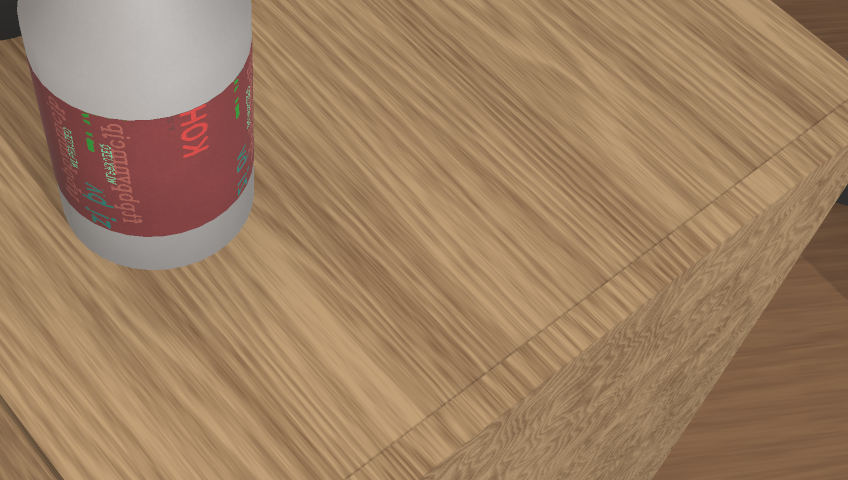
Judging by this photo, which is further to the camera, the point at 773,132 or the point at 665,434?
the point at 665,434

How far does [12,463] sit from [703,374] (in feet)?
1.071

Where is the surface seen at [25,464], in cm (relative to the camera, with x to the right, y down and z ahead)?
(-18.9, 10.6, 58.6)

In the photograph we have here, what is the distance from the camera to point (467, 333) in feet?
1.004

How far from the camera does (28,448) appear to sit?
1.938ft

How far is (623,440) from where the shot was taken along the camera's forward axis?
453mm

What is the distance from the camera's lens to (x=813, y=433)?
65.1 cm

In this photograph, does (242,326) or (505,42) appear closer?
(242,326)

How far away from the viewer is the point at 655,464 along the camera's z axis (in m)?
0.569

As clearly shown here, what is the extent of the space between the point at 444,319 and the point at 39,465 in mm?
347

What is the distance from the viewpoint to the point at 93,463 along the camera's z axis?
0.277 m

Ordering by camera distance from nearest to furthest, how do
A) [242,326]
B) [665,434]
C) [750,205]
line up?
1. [242,326]
2. [750,205]
3. [665,434]

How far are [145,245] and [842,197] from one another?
0.534 meters

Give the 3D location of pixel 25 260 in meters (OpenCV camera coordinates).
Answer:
(-0.098, 0.005, 0.304)

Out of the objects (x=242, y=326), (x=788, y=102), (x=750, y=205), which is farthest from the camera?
(x=788, y=102)

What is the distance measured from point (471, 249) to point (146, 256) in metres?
0.082

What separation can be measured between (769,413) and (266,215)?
0.416 meters

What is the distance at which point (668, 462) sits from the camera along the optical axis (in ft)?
2.078

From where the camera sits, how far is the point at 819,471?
2.098ft

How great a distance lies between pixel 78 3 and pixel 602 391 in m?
0.190

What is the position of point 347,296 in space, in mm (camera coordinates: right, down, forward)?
(-19, 14, 308)

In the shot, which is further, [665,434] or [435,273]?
[665,434]

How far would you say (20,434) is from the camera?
0.594 meters
